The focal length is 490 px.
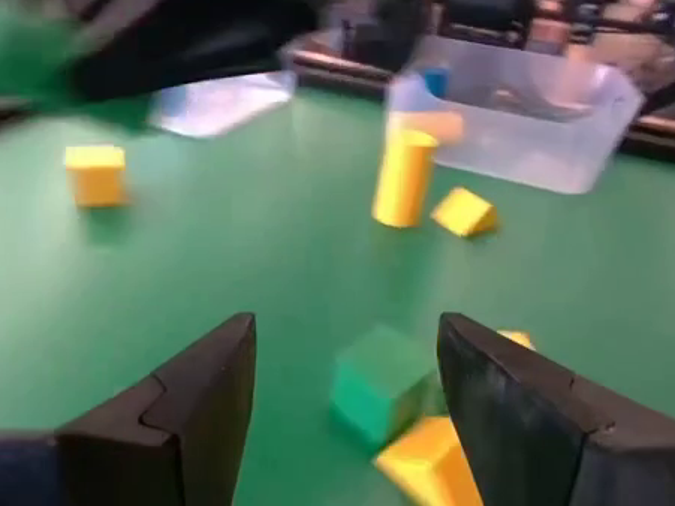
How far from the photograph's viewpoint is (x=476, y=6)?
476 millimetres

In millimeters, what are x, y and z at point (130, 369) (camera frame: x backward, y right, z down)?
(-213, -93, 52)

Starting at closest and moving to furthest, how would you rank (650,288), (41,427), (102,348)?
(41,427), (102,348), (650,288)

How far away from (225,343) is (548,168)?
38.7 cm

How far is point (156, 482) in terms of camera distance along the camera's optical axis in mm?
50

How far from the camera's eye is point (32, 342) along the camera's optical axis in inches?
8.57

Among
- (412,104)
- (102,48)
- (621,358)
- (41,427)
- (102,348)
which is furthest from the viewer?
(412,104)

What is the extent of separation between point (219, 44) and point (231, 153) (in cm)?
26.2

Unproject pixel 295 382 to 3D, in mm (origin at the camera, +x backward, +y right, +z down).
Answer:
(-218, -19, 58)

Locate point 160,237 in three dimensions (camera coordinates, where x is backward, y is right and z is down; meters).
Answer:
(-0.301, -0.112, -0.010)

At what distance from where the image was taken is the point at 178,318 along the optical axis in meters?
0.243

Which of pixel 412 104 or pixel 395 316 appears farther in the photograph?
pixel 412 104

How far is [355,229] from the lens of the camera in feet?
1.096

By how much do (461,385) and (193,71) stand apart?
132 millimetres

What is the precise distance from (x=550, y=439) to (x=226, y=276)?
0.227 m

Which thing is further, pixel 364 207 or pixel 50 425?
pixel 364 207

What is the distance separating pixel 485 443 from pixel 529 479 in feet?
0.042

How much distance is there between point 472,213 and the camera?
34.2 centimetres

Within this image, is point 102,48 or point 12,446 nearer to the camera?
point 12,446

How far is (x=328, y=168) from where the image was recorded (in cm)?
41.0

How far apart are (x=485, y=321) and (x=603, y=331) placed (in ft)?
0.216

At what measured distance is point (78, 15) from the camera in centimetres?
16.5

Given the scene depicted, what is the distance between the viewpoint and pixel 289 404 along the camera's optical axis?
208 mm
